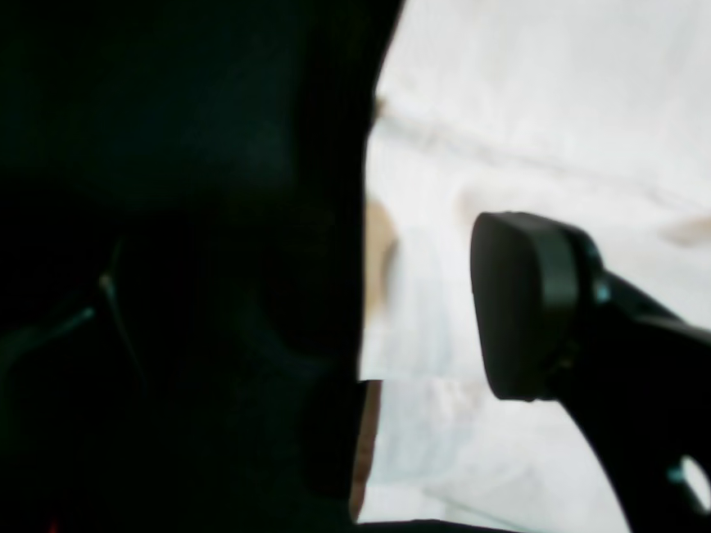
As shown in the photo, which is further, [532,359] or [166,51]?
[166,51]

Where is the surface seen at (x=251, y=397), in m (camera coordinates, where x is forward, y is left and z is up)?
(0.176, 0.041, -0.052)

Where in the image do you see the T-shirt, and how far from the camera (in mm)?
[588, 85], 139 mm

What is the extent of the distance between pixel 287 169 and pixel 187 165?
0.035 m

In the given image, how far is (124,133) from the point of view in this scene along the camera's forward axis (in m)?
0.150

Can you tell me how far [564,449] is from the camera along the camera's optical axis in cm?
16.9

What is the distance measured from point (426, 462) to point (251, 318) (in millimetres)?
84

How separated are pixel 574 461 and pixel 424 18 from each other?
6.45 inches

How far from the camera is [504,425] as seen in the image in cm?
16.6

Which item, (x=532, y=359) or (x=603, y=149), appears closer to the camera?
(x=532, y=359)

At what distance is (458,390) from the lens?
0.163 m

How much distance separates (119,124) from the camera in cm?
14.9

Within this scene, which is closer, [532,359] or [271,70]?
[532,359]

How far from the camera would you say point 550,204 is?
0.488 feet

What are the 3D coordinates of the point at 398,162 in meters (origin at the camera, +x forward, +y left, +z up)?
(0.138, -0.013, 0.032)

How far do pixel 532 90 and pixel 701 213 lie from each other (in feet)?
0.238

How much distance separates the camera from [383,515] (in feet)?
0.568

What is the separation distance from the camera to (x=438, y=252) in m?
0.146
